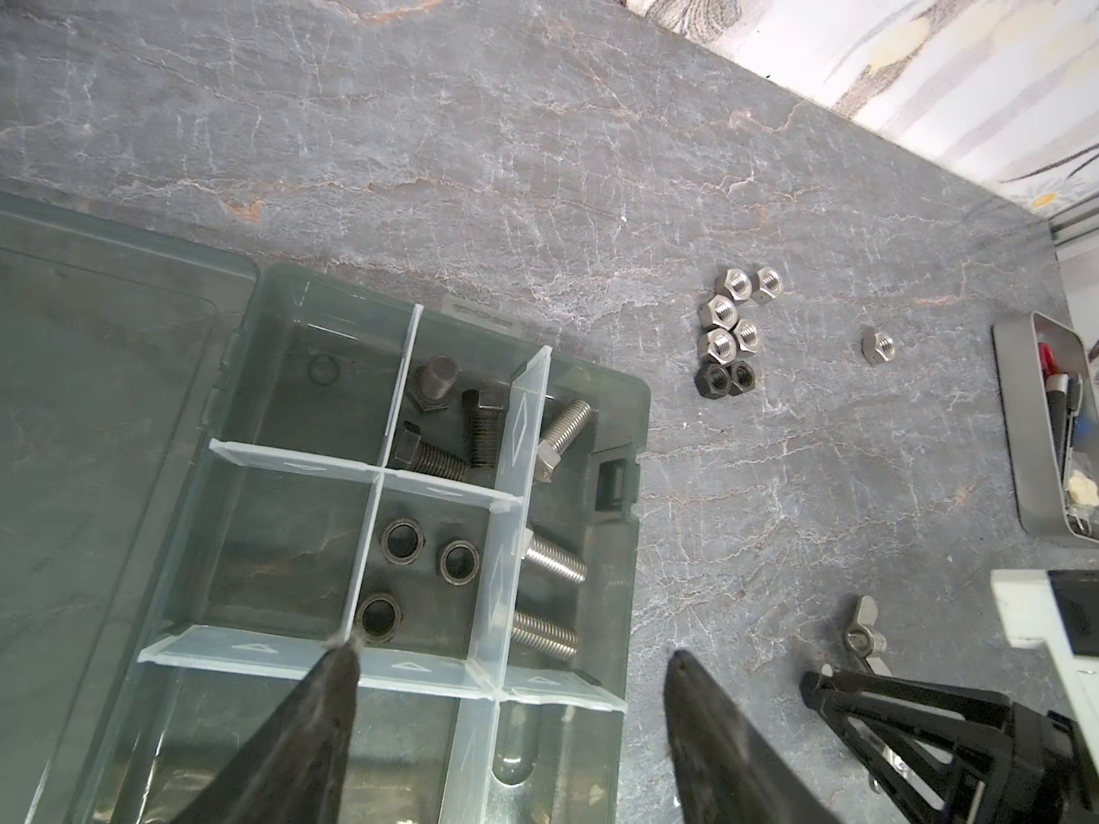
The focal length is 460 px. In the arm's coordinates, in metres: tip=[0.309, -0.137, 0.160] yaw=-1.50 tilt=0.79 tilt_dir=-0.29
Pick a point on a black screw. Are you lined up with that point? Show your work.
Black screw: at (483, 404)
Spot straight below the gripper: (402, 593)
Error right in the picture ≈ 0.033 m
Error up in the picture ≈ 0.088 m
Picture right, in the arm's axes = (cos(yaw), sin(yaw)) = (cos(-1.50), sin(-1.50)) = (0.071, -0.997)
Picture up, in the arm's axes = (-sin(yaw), cos(yaw)) = (0.997, 0.071)
Move = error right * picture right + error up * picture up = 0.033 * (0.071, -0.997) + 0.088 * (0.997, 0.071) = (0.090, -0.027) m
Goal = tip + move = (0.309, -0.137) + (0.090, -0.027) = (0.399, -0.164) m
Length of the move = sqrt(0.090^2 + (-0.027)^2) = 0.094 m
Lined up (within 0.02 m)? 0.094 >= 0.02, so no
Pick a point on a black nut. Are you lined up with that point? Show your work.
Black nut: at (712, 379)
Spot straight below the gripper: (402, 593)
Error right in the picture ≈ 0.207 m
Error up in the picture ≈ 0.126 m
Picture right, in the arm's axes = (cos(yaw), sin(yaw)) = (cos(-1.50), sin(-1.50)) = (0.071, -0.997)
Picture up, in the arm's axes = (-sin(yaw), cos(yaw)) = (0.997, 0.071)
Move = error right * picture right + error up * picture up = 0.207 * (0.071, -0.997) + 0.126 * (0.997, 0.071) = (0.140, -0.197) m
Goal = tip + move = (0.309, -0.137) + (0.140, -0.197) = (0.449, -0.334) m
Length of the move = sqrt(0.140^2 + (-0.197)^2) = 0.242 m
Lined up (within 0.02 m)? 0.242 >= 0.02, so no
